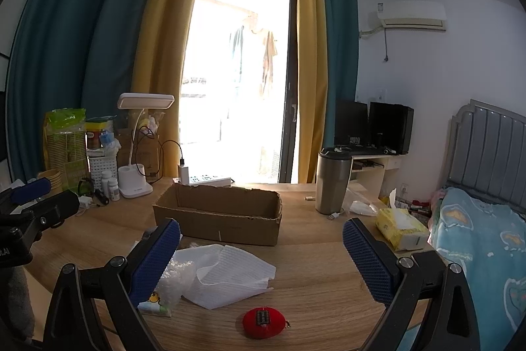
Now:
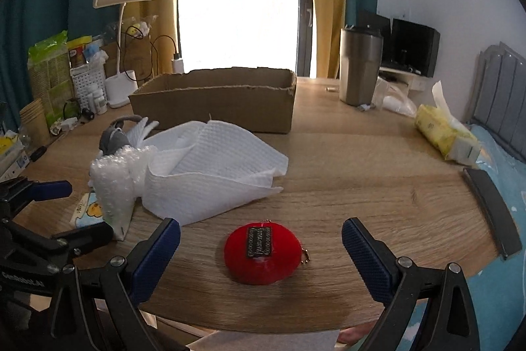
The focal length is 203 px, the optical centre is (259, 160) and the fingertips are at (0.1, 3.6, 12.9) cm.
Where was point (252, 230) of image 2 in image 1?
[258, 312]
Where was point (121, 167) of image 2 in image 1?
[178, 277]
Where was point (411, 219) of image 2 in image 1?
[357, 300]
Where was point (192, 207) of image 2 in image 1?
[219, 299]
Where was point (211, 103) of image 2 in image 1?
[220, 225]
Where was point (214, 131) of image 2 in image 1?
[230, 253]
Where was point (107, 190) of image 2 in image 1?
[169, 290]
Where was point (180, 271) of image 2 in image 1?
[213, 334]
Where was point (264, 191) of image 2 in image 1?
[263, 290]
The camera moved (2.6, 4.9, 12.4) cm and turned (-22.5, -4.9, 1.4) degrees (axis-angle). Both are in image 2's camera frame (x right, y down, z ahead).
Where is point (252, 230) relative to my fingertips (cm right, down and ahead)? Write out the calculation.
Match in image 1: (258, 312)
Lens distortion: significant, but it mostly cancels in the depth
With the camera's turn undone = (258, 312) rotated by (22.5, 4.9, -1.4) degrees = (276, 212)
Parallax in x = 276 - 252 = 24 px
Pixels from centre = 276 - 259 = 17 px
Depth = (focal length * move right - pixels from centre * move ahead) / parallax = (203 * 2.6 - 17 * 12.4) / 24 = (527.8 - 210.8) / 24 = 317 / 24 = 13.2 cm
Right of the camera ~ -0.5 cm
Down from the camera ~ 4.8 cm
Offset = (right, down, depth) - fingertips = (-0.5, 4.8, 13.2) - (0.1, 3.6, 12.9) = (-0.6, 1.2, 0.3) cm
Is that point where the fingertips would close? maybe
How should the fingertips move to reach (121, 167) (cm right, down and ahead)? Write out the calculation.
Match in image 1: (178, 277)
Lens distortion: significant, but it mostly cancels in the depth
With the camera's turn undone = (178, 277) rotated by (22.5, 4.9, -1.4) degrees = (208, 186)
Parallax in x = 208 - 121 = 87 px
Pixels from centre = 208 - 259 = -51 px
Depth = (focal length * move right - pixels from centre * move ahead) / parallax = (203 * 2.6 - (-51) * 12.4) / 87 = (527.8 - (-632.4)) / 87 = 1160.2 / 87 = 13.3 cm
Right of the camera ~ -10.9 cm
Down from the camera ~ 0.6 cm
Offset = (right, down, depth) - fingertips = (-10.9, 0.6, 13.3) - (0.1, 3.6, 12.9) = (-11.0, -3.0, 0.4) cm
Is that point where the fingertips would close? no
